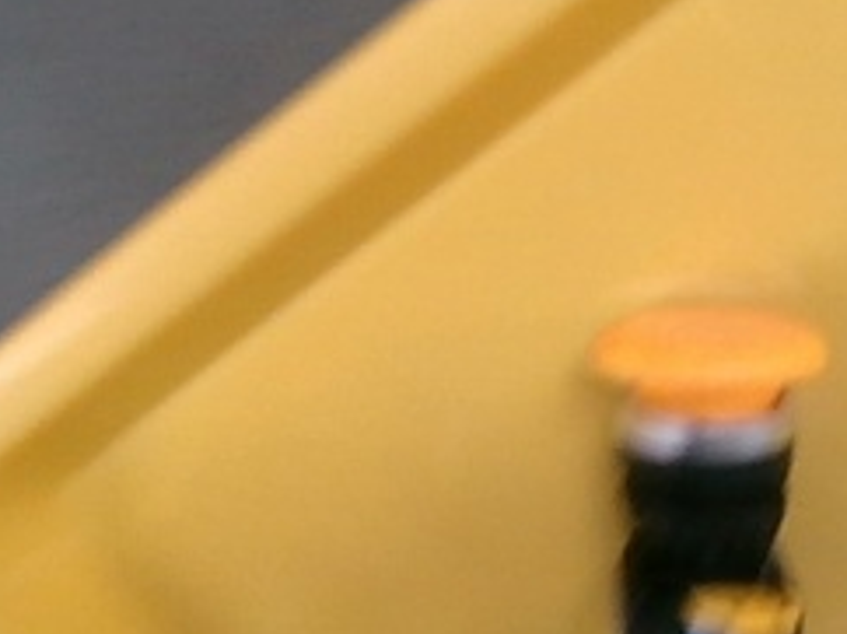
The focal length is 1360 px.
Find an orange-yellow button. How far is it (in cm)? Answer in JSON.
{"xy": [694, 362], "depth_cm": 21.2}
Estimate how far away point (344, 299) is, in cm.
24.2
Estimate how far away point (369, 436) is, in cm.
24.7
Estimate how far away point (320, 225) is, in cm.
22.2
